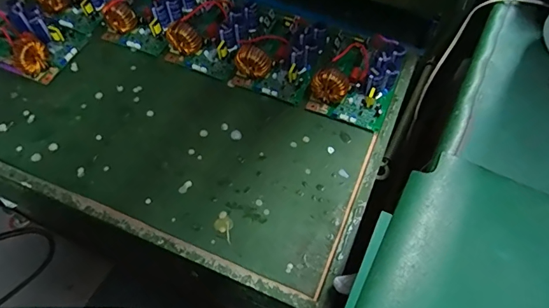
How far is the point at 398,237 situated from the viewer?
0.381 meters

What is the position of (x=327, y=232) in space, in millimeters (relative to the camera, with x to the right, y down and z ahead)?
(81, 122, 638)

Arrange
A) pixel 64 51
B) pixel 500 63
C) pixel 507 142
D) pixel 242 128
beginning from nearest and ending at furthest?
pixel 507 142
pixel 500 63
pixel 242 128
pixel 64 51

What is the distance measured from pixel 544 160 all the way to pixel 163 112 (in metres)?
0.590

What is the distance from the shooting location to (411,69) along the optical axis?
31.02 inches

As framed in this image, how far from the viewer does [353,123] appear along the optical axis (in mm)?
732

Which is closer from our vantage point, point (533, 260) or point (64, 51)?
point (533, 260)

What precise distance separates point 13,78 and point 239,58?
1.470ft

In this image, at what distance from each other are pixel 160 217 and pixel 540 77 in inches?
21.59

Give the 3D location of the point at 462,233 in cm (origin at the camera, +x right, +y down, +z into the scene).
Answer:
(17.4, 7.4, 38.3)

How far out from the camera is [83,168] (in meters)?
0.692

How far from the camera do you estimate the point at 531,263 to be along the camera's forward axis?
0.365 metres

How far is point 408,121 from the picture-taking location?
2.375 ft

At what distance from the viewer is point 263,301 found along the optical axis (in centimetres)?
69.8

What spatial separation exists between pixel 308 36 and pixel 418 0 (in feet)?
0.655

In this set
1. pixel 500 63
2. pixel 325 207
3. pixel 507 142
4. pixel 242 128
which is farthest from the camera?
pixel 242 128

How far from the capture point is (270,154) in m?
0.707

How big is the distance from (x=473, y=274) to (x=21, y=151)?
0.715 metres

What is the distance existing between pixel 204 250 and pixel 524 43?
20.00 inches

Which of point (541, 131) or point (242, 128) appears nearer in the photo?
point (541, 131)

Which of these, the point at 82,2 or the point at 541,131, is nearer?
the point at 541,131

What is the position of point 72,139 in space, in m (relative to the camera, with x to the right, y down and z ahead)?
(-0.354, -0.025, 0.723)

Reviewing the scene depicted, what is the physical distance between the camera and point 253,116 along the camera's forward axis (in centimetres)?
74.6
